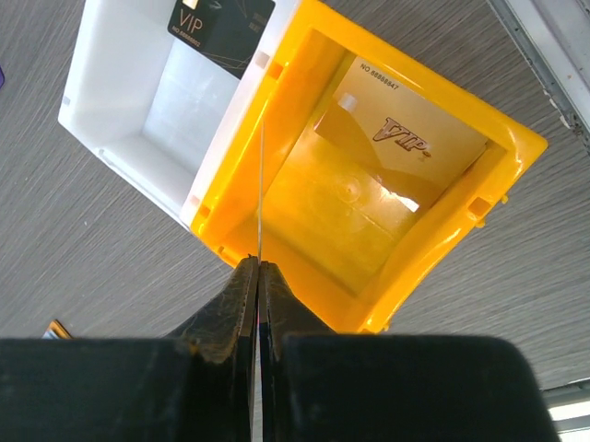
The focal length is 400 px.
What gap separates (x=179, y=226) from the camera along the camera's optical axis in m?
0.347

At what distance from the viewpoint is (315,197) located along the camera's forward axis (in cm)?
28.7

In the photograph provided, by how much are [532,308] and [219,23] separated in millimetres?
270

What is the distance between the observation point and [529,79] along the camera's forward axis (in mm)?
225

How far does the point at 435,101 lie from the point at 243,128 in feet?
0.302

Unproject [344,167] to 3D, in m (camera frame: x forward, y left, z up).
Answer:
(0.272, -0.033, 0.036)

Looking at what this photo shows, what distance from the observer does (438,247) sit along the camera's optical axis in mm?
189

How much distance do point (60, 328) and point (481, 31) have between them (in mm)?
506

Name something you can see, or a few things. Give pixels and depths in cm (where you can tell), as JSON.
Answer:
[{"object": "orange bin", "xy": [305, 212], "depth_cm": 29.3}, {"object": "card", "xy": [260, 225]}]

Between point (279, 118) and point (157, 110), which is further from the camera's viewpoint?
point (157, 110)

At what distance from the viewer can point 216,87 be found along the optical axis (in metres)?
0.290

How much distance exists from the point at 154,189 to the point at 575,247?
27.1cm

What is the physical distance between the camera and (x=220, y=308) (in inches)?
3.63

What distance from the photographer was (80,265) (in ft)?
1.357

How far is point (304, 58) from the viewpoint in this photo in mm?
196

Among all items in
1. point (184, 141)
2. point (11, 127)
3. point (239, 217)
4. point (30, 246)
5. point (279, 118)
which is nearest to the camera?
point (279, 118)

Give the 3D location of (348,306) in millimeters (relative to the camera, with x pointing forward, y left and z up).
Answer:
(280, -37, -59)

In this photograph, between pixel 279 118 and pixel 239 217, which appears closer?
pixel 279 118
